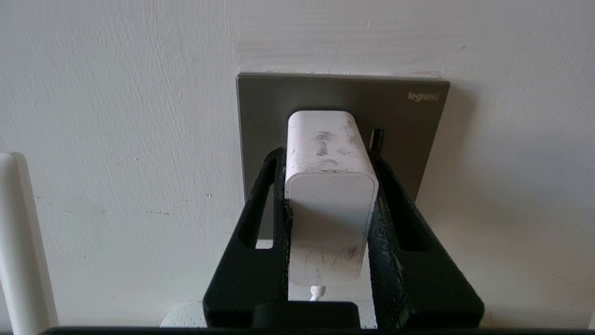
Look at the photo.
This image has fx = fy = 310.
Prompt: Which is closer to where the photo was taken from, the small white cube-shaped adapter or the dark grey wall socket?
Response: small white cube-shaped adapter

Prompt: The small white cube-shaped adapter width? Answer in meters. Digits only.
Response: 0.029

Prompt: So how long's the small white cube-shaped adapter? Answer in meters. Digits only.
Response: 0.069

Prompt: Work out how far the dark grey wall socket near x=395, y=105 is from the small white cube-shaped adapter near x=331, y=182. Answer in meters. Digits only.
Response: 0.055

